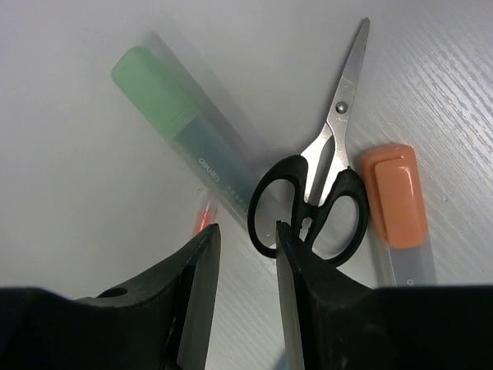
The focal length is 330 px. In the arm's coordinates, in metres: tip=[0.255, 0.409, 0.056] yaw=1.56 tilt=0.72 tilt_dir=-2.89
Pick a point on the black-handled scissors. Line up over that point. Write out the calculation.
Black-handled scissors: at (298, 168)
Spot straight below the gripper: (252, 222)
Error right in the picture ~ 0.022 m
Error up in the picture ~ 0.026 m
Picture right, in the arm's axes = (cos(yaw), sin(yaw)) = (cos(1.56), sin(1.56)) = (0.011, 1.000)
Picture up, in the arm's axes = (-sin(yaw), cos(yaw)) = (-1.000, 0.011)
Move = error right * picture right + error up * picture up = 0.022 * (0.011, 1.000) + 0.026 * (-1.000, 0.011) = (-0.026, 0.022) m
Goal = tip + move = (0.255, 0.409) + (-0.026, 0.022) = (0.229, 0.431) m
Length of the move = sqrt((-0.026)**2 + 0.022**2) = 0.034 m
Lined up before moving (within 0.02 m)? 0.034 >= 0.02, so no
